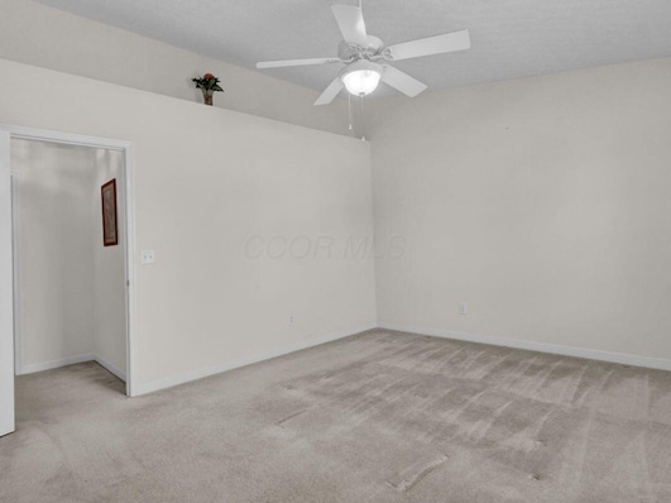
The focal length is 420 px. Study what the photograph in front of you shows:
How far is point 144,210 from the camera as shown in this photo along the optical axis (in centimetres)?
343

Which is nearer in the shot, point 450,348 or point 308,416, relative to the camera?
point 308,416

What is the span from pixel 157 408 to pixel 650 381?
3.99 meters

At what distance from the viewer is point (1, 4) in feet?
9.72

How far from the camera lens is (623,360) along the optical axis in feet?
13.4

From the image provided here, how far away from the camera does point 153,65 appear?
3745mm

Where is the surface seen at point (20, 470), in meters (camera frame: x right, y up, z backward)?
(-1.71, -1.19, -2.24)

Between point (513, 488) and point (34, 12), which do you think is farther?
point (34, 12)

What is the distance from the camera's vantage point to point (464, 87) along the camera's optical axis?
4896 mm

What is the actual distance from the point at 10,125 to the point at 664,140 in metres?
5.27

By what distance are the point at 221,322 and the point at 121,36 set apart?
269 cm

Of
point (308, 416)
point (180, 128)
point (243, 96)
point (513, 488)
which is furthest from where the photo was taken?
point (243, 96)

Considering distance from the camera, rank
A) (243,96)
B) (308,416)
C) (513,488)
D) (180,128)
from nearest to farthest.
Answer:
(513,488) < (308,416) < (180,128) < (243,96)

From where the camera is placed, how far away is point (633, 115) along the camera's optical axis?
3976mm

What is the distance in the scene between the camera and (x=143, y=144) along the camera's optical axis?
135 inches

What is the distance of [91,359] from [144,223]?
2104mm

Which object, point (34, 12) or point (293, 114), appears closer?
point (34, 12)

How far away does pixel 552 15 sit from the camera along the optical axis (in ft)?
10.7

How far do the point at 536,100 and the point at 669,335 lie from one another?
2.59 m

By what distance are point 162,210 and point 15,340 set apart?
2071 mm

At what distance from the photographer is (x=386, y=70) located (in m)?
2.79

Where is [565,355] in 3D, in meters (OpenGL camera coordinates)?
(2.34, -1.06, -4.37)

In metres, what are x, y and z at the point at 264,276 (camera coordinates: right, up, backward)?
(-0.75, -0.26, -4.38)
